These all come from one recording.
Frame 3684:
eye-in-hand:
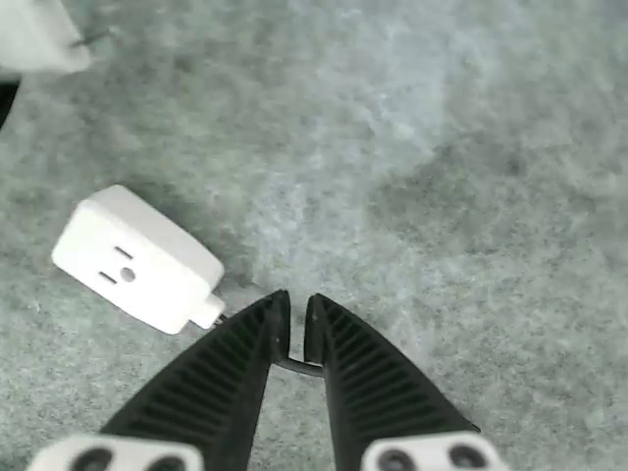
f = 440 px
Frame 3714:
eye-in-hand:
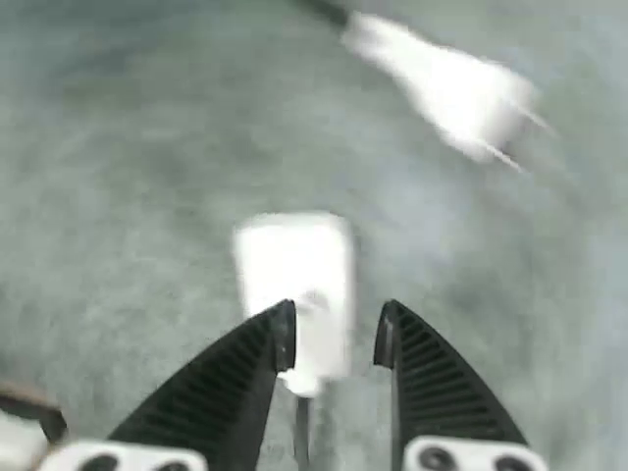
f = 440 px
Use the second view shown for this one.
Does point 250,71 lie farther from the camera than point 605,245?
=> No
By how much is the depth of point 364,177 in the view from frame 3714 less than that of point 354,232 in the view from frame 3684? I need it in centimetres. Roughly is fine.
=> 2 cm
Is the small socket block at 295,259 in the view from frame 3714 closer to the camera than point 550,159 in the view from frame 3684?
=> Yes
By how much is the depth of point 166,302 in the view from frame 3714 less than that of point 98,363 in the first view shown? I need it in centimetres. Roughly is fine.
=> 3 cm
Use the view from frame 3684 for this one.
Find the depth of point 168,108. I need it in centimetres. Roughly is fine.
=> 14 cm
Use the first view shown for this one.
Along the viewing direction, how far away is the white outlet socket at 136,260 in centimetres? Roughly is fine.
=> 14 cm
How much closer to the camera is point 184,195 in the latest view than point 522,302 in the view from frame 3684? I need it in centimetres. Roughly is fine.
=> 3 cm
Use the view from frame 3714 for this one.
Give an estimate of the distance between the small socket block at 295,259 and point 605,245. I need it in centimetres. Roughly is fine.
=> 11 cm
